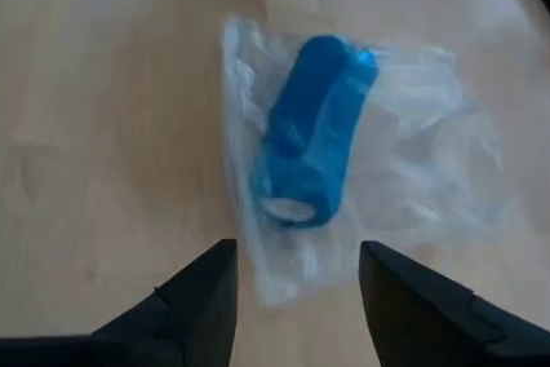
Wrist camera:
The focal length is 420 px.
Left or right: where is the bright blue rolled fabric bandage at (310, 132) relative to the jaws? right
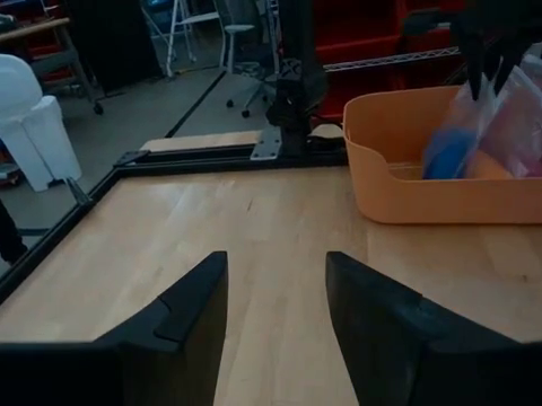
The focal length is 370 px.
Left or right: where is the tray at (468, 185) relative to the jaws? right
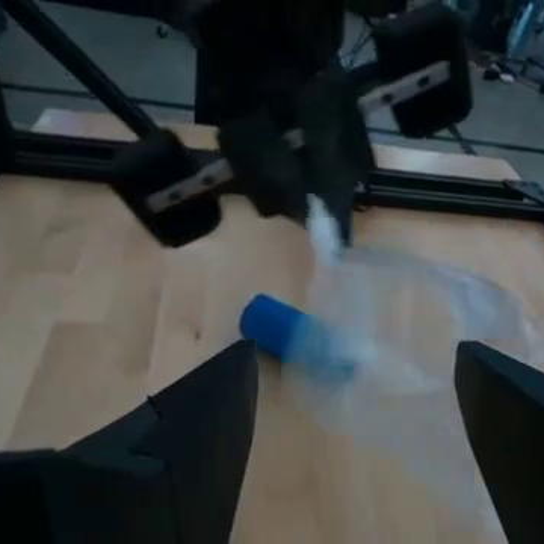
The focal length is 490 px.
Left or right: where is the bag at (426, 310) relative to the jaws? right
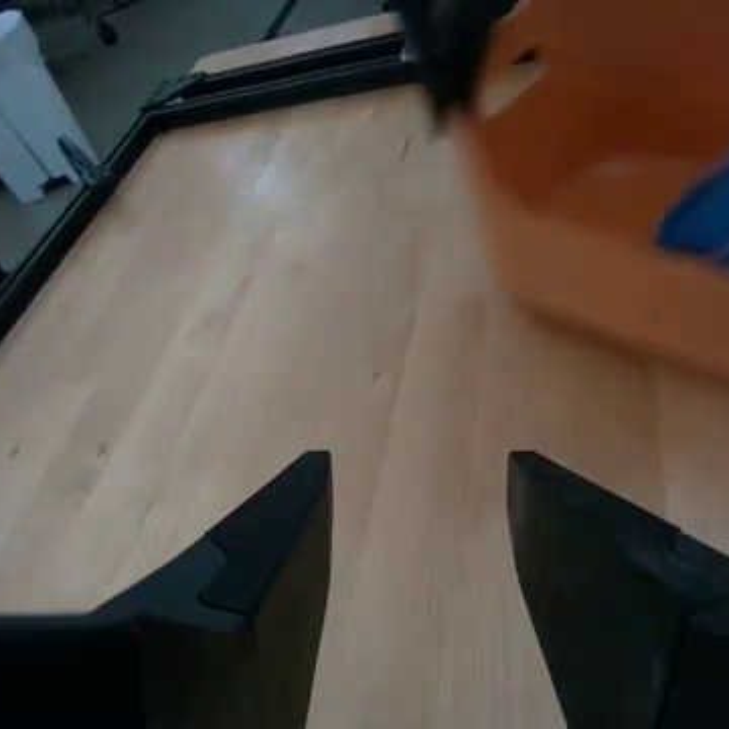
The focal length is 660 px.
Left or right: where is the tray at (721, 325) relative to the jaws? right
